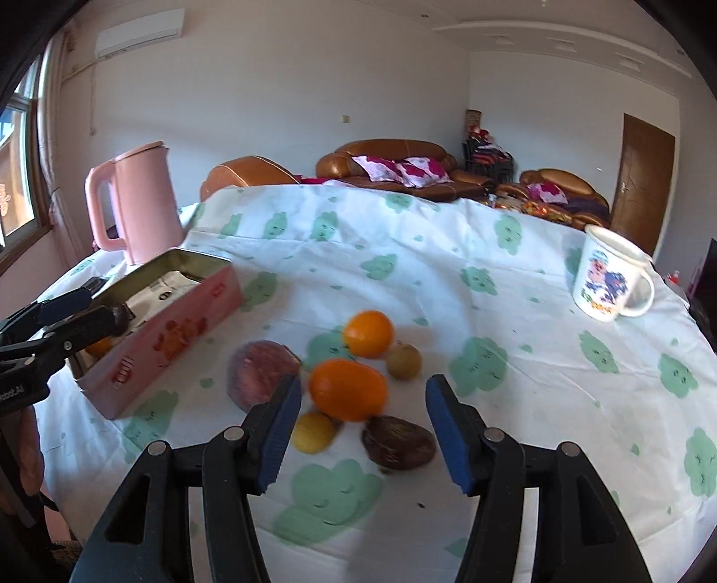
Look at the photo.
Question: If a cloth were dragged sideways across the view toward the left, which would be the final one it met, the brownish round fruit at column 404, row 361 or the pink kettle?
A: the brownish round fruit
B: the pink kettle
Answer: B

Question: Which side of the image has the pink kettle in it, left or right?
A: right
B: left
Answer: B

